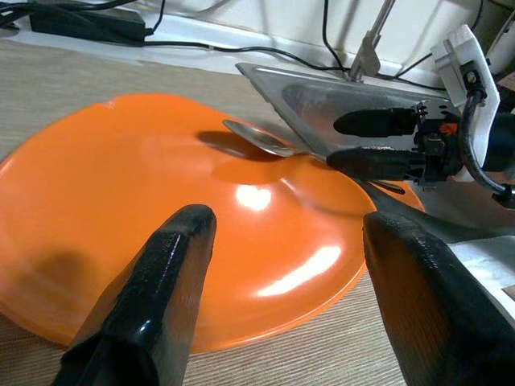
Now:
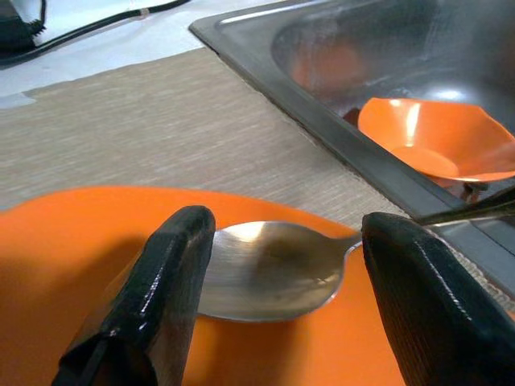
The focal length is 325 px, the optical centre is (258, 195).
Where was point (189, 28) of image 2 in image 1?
[236, 65]
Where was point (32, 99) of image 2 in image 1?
[141, 64]
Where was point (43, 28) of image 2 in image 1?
[152, 34]
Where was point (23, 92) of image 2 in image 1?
[136, 60]
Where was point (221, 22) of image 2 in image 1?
[257, 68]
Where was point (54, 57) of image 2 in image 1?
[152, 50]
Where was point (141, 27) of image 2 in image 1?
[207, 55]
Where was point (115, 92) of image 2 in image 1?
[188, 77]
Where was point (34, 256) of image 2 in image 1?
[153, 113]
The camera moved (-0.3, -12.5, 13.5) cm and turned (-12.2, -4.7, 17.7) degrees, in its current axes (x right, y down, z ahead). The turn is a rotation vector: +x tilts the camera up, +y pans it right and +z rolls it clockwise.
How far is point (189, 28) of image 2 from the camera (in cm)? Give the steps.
Match in image 1: (236, 65)
Lens distortion: small
Without the rotation = (236, 65) rotated by (12.2, 4.7, -17.7) degrees = (207, -11)
Disparity in y = -11 − 28 = -39 px
Pixels from centre = -11 − 195 = -206 px
Depth = (focal length × move down − pixels from centre × move ahead) ÷ disparity = (325 × (-12.5) − (-206) × 13.5) ÷ (-39) = (-4062.5 − (-2781)) ÷ (-39) = -1281.5 ÷ (-39) = 32.9 cm
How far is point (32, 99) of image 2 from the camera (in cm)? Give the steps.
Match in image 1: (141, 64)
Lens distortion: small
Without the rotation = (141, 64) rotated by (12.2, 4.7, -17.7) degrees = (112, 25)
Disparity in x = 112 − 32 = 80 px
Pixels from centre = 112 − 258 = -146 px
Depth = (focal length × move right − pixels from centre × move ahead) ÷ disparity = (325 × (-0.3) − (-146) × 13.5) ÷ 80 = (-97.5 − (-1971)) ÷ 80 = 1873.5 ÷ 80 = 23.4 cm
